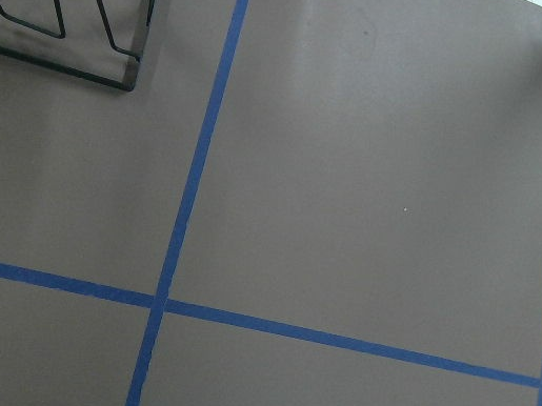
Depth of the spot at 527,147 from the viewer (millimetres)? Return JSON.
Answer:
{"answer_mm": 514}
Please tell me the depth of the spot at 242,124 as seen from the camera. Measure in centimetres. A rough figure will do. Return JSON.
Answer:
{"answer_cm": 42}
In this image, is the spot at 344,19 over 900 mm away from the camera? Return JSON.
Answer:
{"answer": false}
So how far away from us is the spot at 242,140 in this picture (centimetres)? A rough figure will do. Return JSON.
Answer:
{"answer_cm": 41}
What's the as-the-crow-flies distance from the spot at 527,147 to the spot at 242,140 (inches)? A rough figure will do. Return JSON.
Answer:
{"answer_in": 12}
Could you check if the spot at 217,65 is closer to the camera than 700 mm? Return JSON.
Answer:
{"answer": true}
